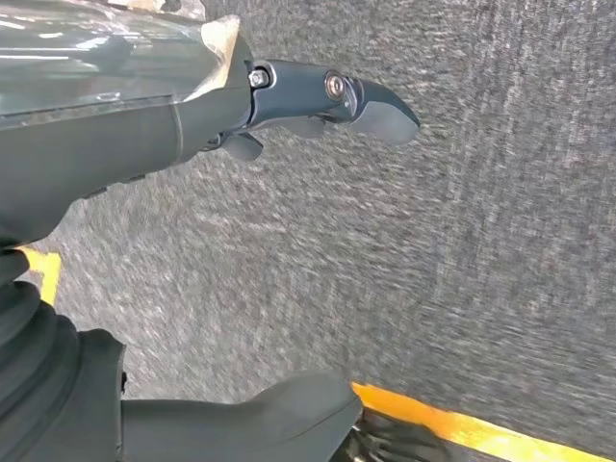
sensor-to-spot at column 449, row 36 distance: 59.3 cm
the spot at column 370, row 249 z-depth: 62.5 cm
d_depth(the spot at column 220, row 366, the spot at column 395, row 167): 10.8 cm
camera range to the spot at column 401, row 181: 61.1 cm
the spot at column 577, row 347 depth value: 50.6 cm
